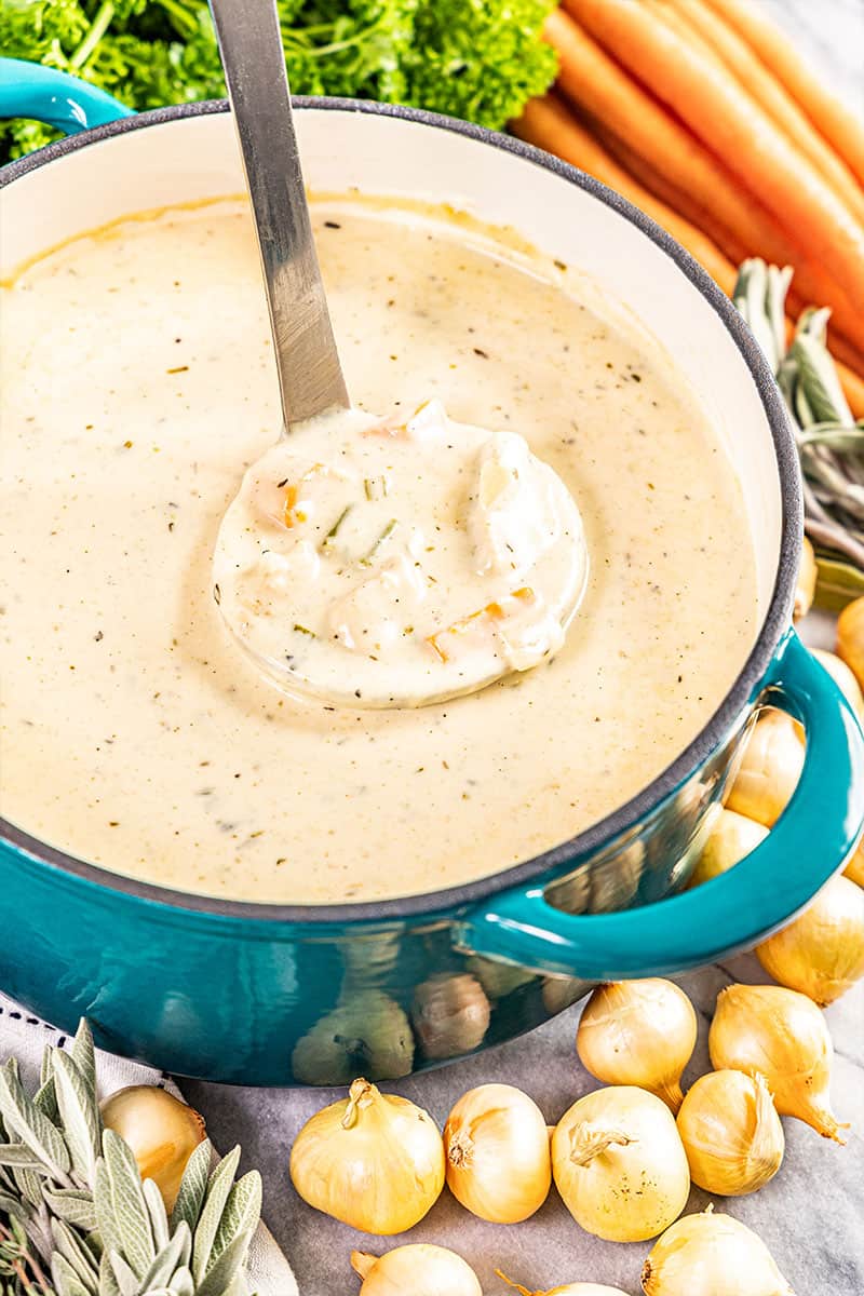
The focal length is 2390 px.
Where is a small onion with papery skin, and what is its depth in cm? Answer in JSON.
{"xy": [778, 1049], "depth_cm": 51.4}
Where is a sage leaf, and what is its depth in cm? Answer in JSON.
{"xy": [77, 1116], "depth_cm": 47.4}
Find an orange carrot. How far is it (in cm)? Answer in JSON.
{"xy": [598, 164], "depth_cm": 70.4}
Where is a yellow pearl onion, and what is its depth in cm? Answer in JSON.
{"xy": [621, 1164], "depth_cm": 49.0}
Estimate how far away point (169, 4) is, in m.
0.630
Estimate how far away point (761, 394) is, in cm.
51.7
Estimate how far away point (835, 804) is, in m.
0.451
